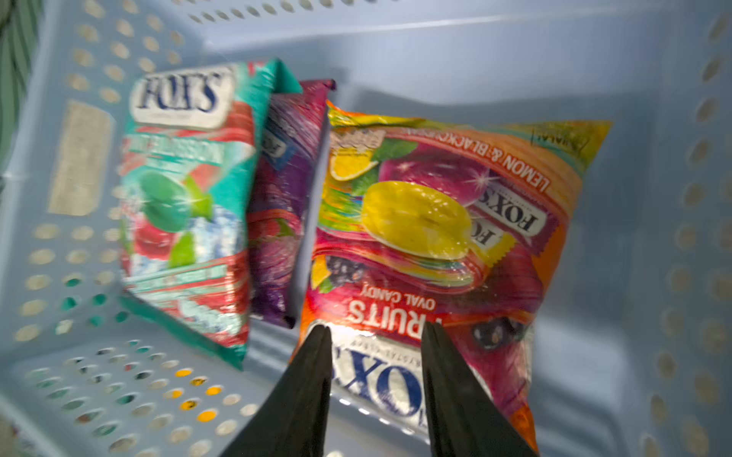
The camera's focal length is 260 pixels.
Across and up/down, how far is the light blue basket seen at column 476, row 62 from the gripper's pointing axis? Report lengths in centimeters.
right 6.1, up 10.0

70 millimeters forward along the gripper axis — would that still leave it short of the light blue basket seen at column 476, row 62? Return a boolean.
true

